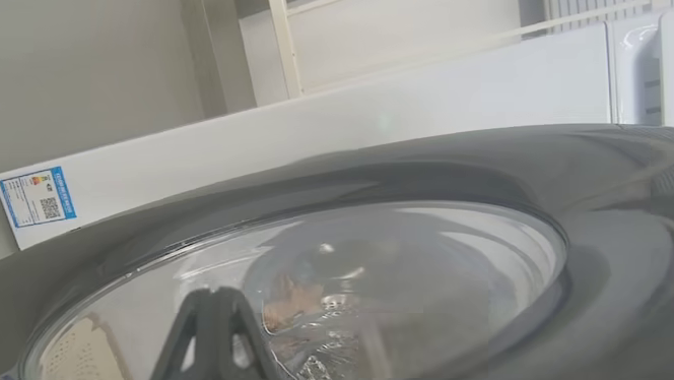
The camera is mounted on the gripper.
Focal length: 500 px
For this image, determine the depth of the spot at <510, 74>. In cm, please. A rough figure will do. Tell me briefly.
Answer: About 43 centimeters from the camera.
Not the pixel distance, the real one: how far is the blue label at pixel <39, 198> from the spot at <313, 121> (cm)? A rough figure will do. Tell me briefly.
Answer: Estimated: 34 centimeters.
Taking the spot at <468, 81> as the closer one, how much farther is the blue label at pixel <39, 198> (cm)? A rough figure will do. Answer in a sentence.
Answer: Depth difference is 8 centimeters.
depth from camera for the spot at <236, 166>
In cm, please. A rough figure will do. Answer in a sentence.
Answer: It's about 47 centimeters away.
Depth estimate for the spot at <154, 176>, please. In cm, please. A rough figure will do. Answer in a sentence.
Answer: The spot at <154, 176> sits about 49 centimeters away.
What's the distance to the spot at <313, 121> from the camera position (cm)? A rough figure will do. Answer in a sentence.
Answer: It's roughly 46 centimeters from the lens.
